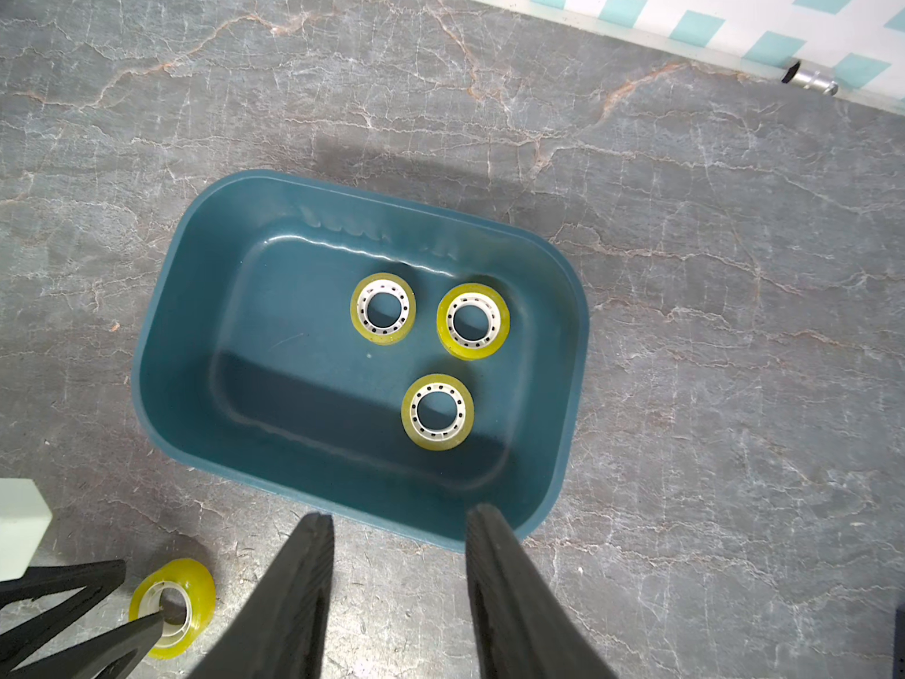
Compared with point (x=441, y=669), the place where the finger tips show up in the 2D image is higher.
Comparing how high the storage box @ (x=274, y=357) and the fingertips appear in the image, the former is higher.
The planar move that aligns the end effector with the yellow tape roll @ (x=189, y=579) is 14.0 cm to the left and 16.7 cm down.
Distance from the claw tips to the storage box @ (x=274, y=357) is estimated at 21.3 cm.
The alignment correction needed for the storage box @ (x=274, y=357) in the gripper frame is 9.4 cm to the left and 6.0 cm down.
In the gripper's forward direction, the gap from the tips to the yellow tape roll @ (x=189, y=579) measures 9.4 cm.
